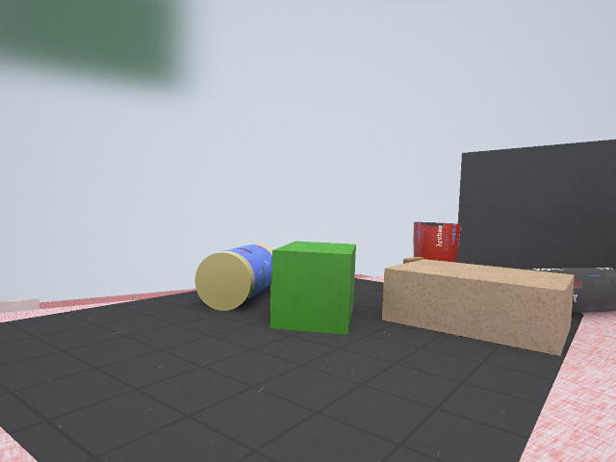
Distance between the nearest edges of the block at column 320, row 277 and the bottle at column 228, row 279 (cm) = 3.2
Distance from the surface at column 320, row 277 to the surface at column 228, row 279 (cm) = 11.5
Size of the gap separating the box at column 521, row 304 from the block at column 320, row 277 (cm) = 3.2
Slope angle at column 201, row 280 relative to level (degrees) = 90
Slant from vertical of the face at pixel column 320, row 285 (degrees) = 0
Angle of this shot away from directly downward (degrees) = 87
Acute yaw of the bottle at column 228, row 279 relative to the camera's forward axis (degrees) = 9
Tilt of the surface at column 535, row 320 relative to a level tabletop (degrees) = 90
